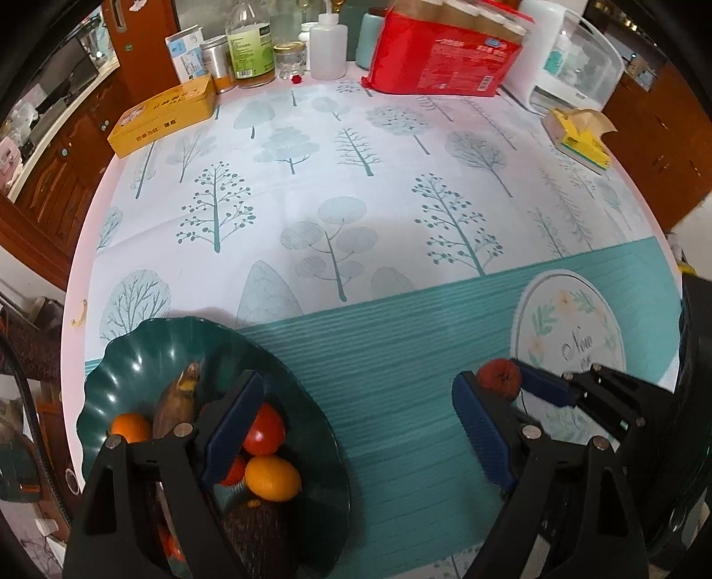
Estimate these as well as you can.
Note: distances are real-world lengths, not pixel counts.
[request] how far apart pixel 483,232 and pixel 312,162
Round it. Tell me briefly.
[reply] 8 in or so.
[request] How much distance separates the camera from pixel 350,316? Round it. Tell me briefly.
[reply] 8 in.
[request] Pick the nearer of pixel 532,103 and pixel 312,162. Tell me briefly.
[reply] Closer: pixel 312,162
